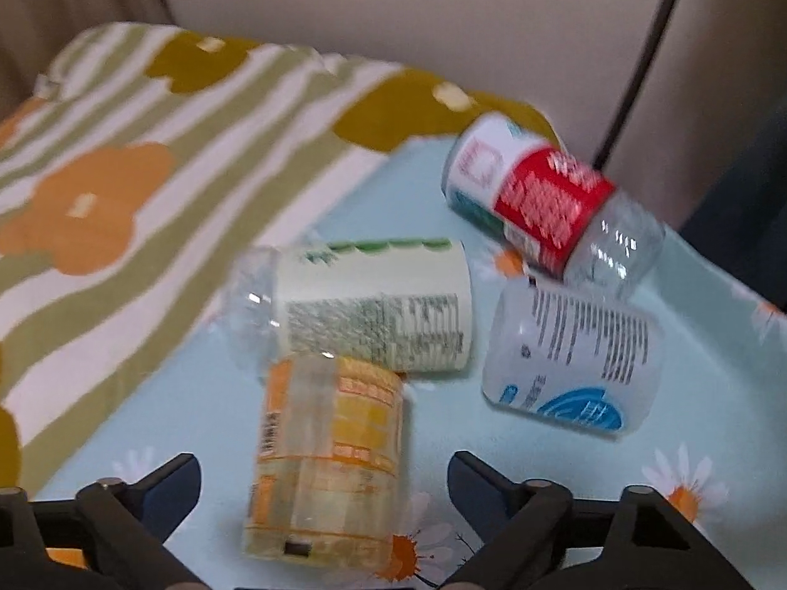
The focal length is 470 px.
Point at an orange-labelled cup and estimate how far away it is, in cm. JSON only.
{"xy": [329, 459], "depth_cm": 16.4}
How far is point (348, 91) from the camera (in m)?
0.541
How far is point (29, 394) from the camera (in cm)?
44.0
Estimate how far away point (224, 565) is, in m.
0.204
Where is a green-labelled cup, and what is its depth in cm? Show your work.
Position in the image: (373, 309)
Edges: (223, 307), (471, 304)
Apparent size = √((471 − 223)² + (307 − 304)²) = 248 px
Real size ≈ 11.0 cm
Depth = focal length × real size ÷ apparent size = 470 × 11.0 ÷ 248 = 20.8 cm
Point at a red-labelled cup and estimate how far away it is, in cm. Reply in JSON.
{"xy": [542, 202], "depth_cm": 21.5}
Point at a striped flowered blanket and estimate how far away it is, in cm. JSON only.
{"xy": [84, 202], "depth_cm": 60.7}
